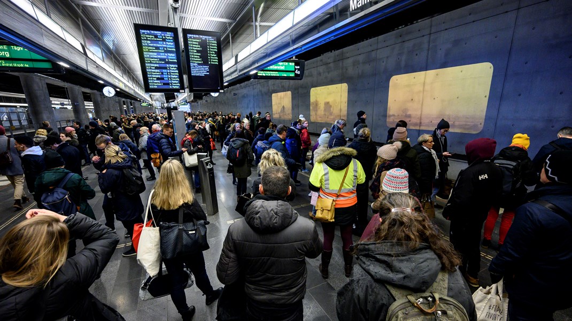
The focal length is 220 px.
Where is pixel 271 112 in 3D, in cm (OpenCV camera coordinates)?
(-90, -302, 1377)

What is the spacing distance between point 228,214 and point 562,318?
475 cm

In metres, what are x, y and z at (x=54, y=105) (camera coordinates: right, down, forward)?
(-25.39, -6.06, 23.88)

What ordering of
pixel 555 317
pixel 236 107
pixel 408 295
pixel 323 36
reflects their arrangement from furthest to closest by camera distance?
pixel 236 107
pixel 323 36
pixel 555 317
pixel 408 295

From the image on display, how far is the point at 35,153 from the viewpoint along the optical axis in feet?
13.8

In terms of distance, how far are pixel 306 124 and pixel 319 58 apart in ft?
13.1

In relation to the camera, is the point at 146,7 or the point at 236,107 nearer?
the point at 146,7

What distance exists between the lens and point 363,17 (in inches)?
118

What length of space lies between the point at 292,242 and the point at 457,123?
5696mm

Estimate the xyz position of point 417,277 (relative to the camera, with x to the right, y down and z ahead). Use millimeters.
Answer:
(566, 503, 939)

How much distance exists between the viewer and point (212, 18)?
6633 millimetres

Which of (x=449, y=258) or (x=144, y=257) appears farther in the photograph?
(x=144, y=257)

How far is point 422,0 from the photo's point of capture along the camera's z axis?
8.24 feet

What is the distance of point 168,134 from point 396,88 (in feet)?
21.2

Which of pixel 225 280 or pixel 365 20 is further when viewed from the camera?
pixel 365 20

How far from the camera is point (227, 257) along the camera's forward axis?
1.48 metres

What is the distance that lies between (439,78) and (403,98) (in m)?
0.99

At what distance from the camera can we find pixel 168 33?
485 centimetres

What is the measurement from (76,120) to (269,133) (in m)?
16.5

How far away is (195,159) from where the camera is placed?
518cm

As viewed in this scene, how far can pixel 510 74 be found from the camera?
4.34m

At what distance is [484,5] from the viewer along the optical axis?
450 cm

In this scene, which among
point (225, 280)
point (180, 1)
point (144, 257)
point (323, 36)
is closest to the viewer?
point (225, 280)
